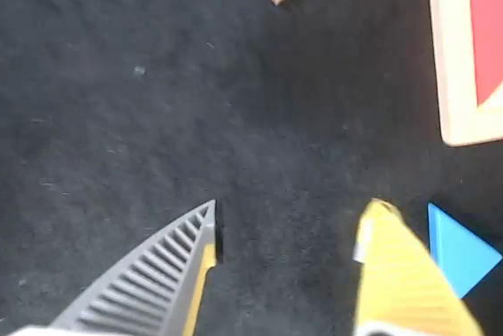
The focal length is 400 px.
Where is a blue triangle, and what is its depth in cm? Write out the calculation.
Pixel: (460, 249)
Opposite edges: (428, 221), (483, 279)
Span in pixels = sqrt((483 - 428)^2 + (279 - 221)^2) = 80 px
Real span: about 3.1 cm
Depth = focal length * real span / span in pixels = 400 * 3.1 / 80 = 15.5 cm
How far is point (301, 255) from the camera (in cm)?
17.2
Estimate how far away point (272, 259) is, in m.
0.17
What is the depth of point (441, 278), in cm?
9.3
